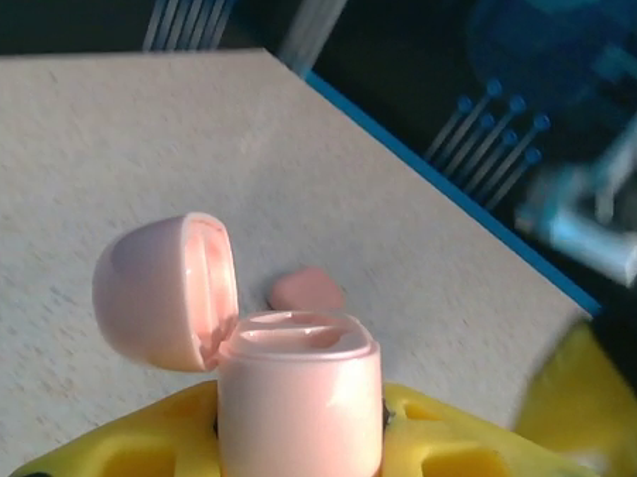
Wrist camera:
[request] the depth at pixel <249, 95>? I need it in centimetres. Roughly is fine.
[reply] The depth is 66 centimetres.
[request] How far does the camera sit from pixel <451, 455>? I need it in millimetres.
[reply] Depth: 72 millimetres.
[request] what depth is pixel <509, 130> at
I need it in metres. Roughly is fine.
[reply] 0.71 metres or so.
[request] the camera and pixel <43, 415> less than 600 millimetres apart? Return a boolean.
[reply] true
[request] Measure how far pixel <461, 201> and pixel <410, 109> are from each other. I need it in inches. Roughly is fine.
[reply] It comes to 6 inches.
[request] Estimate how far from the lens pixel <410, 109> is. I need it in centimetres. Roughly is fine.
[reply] Around 78 centimetres.
